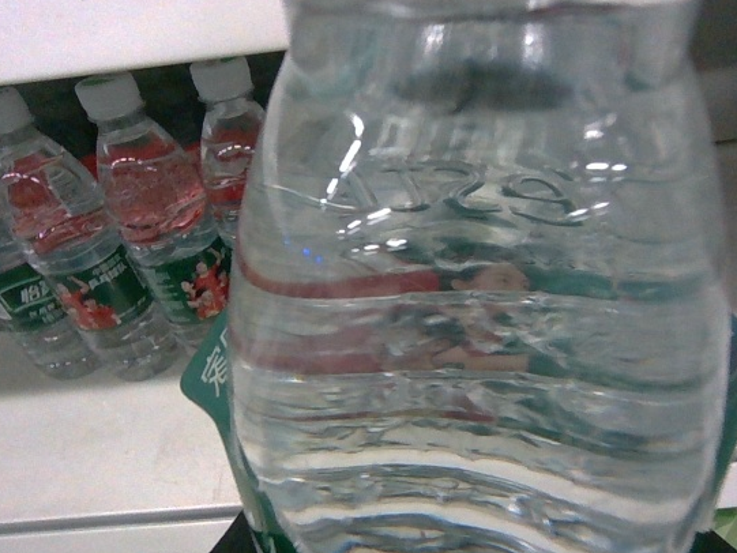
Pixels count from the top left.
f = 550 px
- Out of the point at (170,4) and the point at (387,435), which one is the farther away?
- the point at (170,4)
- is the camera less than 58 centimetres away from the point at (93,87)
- yes
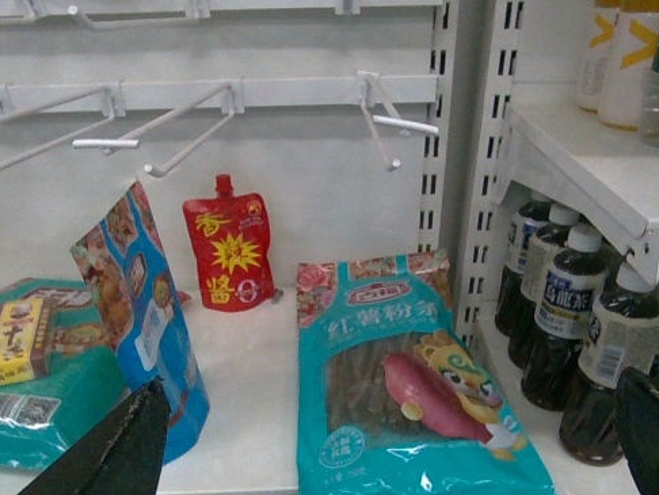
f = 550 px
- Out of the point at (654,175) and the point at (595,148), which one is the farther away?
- the point at (595,148)
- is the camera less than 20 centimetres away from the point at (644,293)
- no
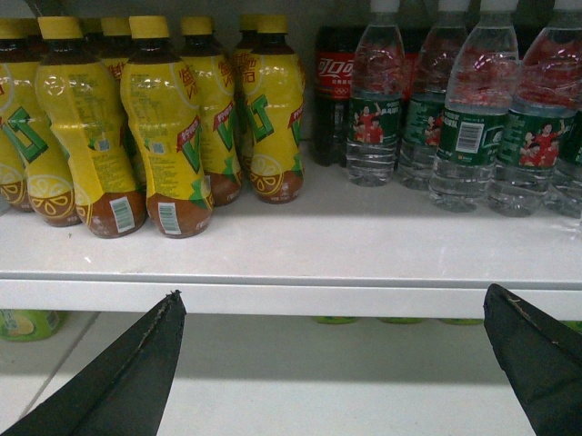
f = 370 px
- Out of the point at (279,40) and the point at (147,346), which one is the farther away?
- the point at (279,40)
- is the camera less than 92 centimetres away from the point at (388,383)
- yes
